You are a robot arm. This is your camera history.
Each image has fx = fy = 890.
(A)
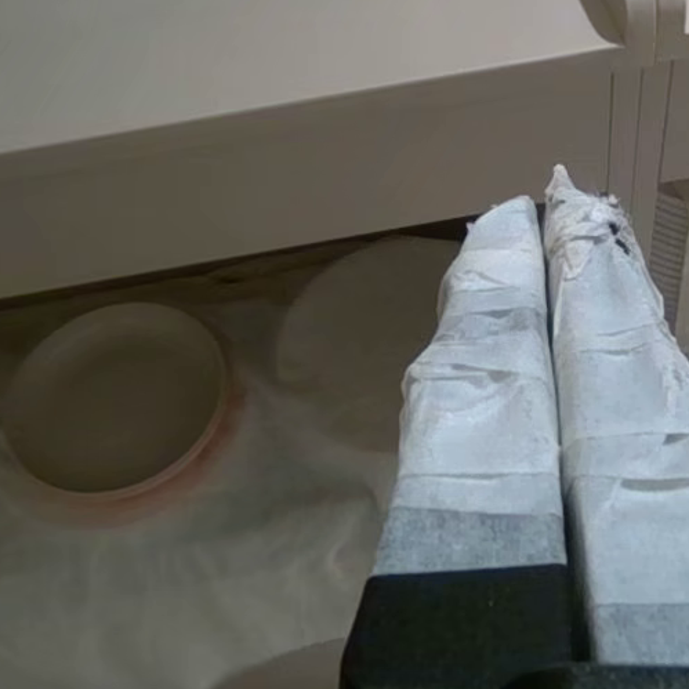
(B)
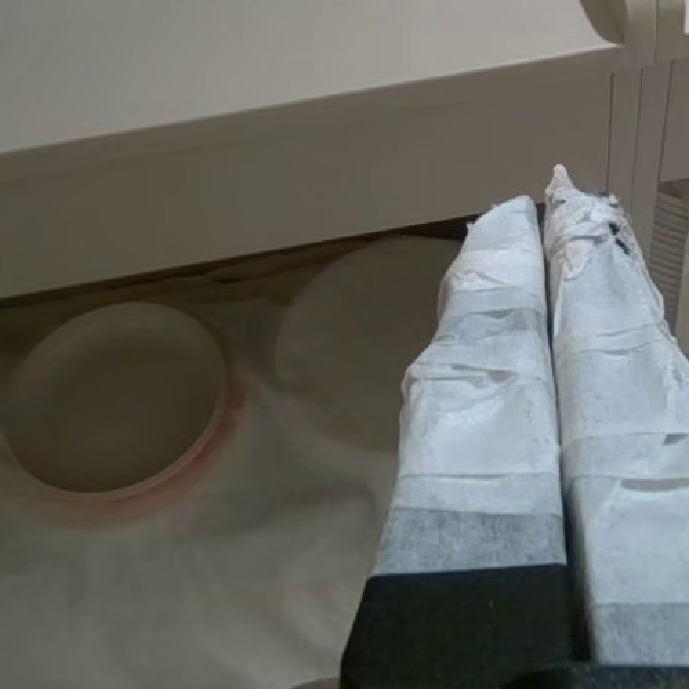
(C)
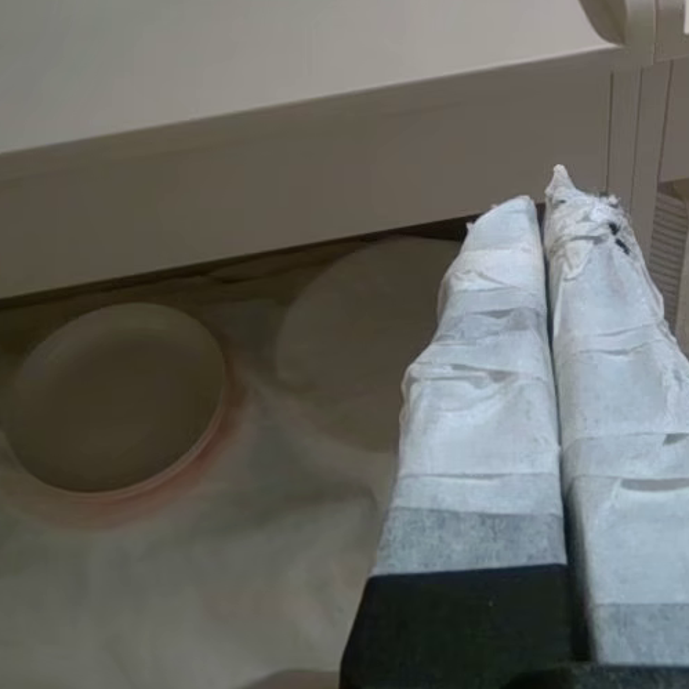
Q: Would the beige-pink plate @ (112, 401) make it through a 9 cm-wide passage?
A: no
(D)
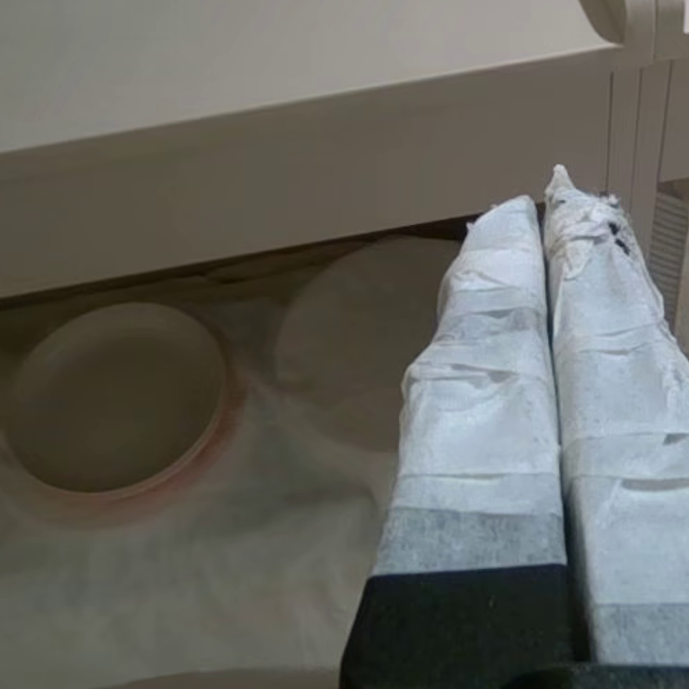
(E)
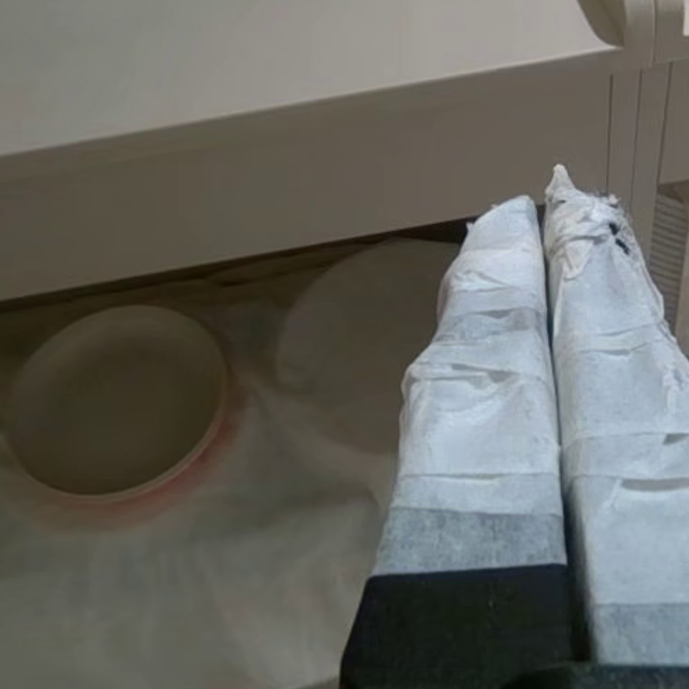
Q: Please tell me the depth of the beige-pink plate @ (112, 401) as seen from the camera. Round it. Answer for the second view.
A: I'd say 80 cm.
